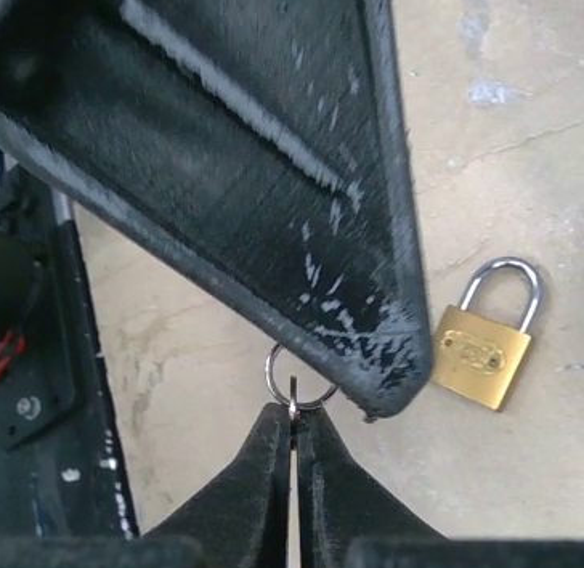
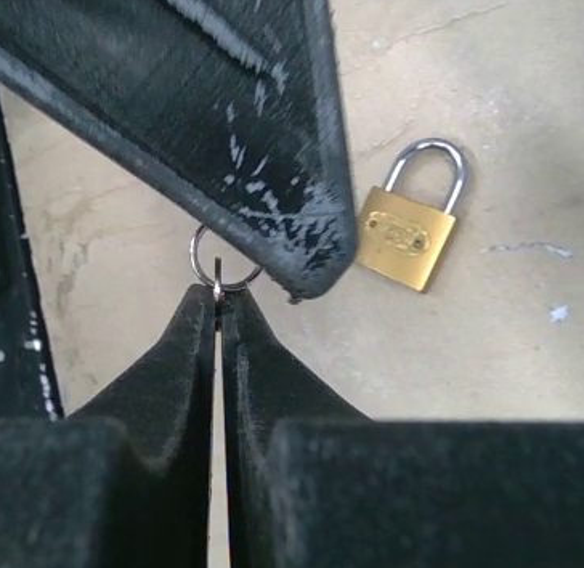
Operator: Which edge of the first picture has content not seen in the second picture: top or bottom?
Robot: top
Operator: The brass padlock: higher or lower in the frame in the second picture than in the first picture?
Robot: higher
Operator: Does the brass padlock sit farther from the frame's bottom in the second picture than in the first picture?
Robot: yes
